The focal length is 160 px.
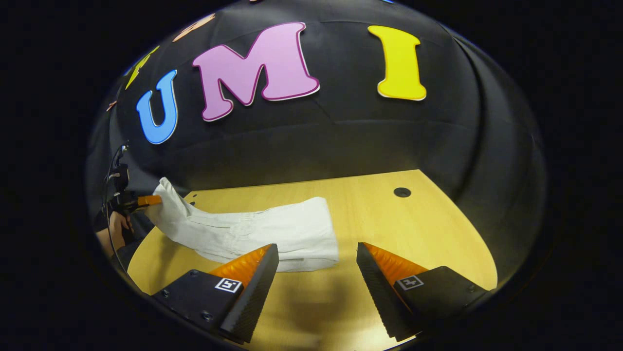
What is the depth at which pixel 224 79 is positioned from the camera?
30.9cm

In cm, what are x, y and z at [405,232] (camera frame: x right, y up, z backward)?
(20.8, -13.5, -28.8)

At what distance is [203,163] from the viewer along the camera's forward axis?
52.1 centimetres

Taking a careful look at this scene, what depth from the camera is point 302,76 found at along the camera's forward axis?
1.053ft

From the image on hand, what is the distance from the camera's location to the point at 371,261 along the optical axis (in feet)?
0.34

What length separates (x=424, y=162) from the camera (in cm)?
46.8

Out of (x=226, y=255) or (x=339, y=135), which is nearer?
(x=226, y=255)

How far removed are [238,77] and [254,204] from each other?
0.47 metres

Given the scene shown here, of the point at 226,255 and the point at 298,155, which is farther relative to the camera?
the point at 298,155

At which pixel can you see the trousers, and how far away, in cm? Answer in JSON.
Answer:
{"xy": [272, 229], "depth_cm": 37.6}

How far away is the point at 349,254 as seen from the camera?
279mm

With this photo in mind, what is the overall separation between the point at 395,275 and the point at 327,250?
0.766ft

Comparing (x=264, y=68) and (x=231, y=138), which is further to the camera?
(x=231, y=138)

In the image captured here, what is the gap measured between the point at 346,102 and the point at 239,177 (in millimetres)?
486

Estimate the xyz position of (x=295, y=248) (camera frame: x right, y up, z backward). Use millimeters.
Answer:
(-37, -169, -304)

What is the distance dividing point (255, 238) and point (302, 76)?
49.4cm

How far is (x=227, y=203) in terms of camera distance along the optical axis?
543 mm

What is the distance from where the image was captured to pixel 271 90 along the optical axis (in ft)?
1.14
